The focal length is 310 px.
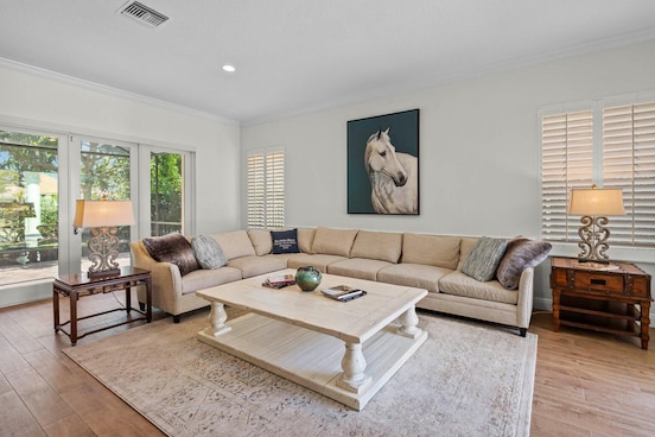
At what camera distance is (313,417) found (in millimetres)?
1786

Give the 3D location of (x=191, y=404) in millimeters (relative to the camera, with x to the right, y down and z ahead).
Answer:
(-799, 1104, 1957)

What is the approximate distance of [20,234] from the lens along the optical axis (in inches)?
159

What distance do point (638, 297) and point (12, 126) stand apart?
6543 mm

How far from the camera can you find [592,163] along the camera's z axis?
299 cm

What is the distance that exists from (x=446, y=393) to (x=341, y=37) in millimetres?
3102

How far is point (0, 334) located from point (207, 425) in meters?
2.68

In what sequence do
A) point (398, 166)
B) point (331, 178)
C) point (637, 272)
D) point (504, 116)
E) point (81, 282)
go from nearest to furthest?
point (637, 272), point (81, 282), point (504, 116), point (398, 166), point (331, 178)

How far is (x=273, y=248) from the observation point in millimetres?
4966

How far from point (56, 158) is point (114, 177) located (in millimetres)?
659

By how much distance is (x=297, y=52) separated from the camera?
3354 mm

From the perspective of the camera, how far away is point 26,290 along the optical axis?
4049 mm

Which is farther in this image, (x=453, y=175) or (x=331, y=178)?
(x=331, y=178)

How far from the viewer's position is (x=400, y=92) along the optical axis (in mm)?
4257

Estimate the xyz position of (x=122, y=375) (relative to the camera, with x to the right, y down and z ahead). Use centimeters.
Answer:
(-141, 109, 231)

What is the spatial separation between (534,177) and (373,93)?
2.41 meters

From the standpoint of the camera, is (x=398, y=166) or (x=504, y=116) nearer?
(x=504, y=116)

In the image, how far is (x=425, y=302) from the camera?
10.5 feet

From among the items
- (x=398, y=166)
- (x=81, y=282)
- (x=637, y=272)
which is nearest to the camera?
(x=637, y=272)

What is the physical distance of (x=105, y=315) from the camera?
140 inches

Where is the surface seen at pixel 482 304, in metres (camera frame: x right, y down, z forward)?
(1.47, 0.81, 2.88)

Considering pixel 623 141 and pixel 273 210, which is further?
pixel 273 210

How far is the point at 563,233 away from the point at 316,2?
10.8 ft
